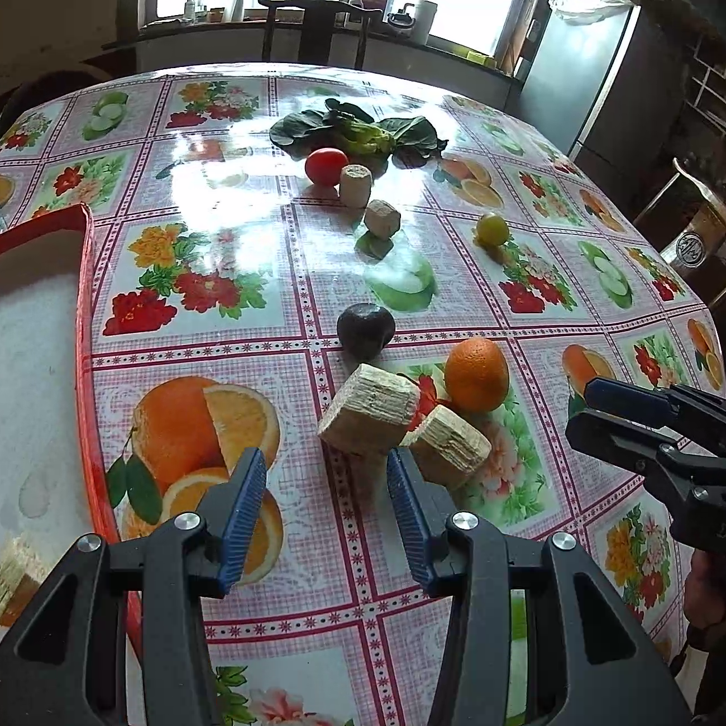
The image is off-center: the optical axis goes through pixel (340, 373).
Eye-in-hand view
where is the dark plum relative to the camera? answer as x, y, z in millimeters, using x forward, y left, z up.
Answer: (154, -19, 16)
